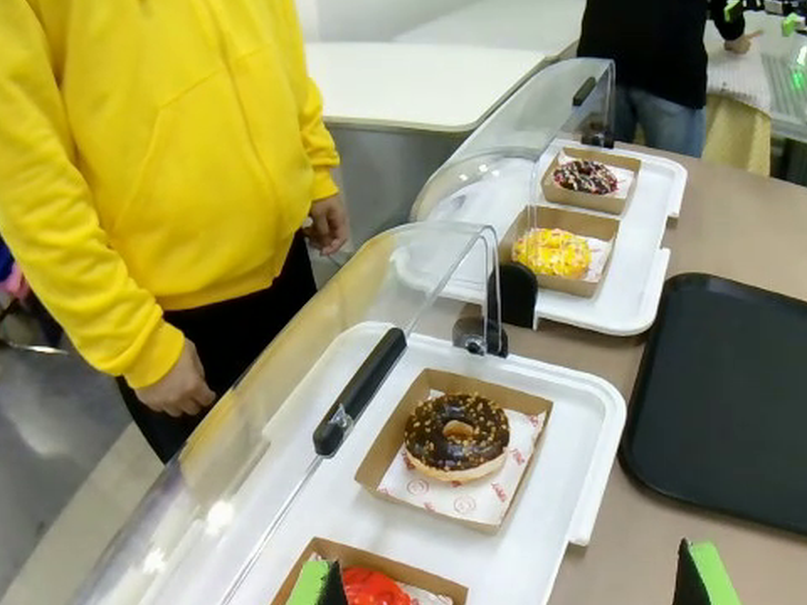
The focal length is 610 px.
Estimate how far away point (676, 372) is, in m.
0.61
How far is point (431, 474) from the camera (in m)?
0.50
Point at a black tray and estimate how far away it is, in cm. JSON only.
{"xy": [750, 427], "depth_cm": 55.9}
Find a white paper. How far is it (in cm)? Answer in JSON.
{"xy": [481, 499], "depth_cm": 50.7}
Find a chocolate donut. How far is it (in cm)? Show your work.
Pixel: (454, 432)
Edges: (406, 437), (508, 437)
Apparent span = 508 - 406 = 102 px
Physical span ≈ 8.9 cm
Depth = focal length * physical span / apparent span = 610 * 8.9 / 102 = 53.2 cm
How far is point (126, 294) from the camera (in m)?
0.57
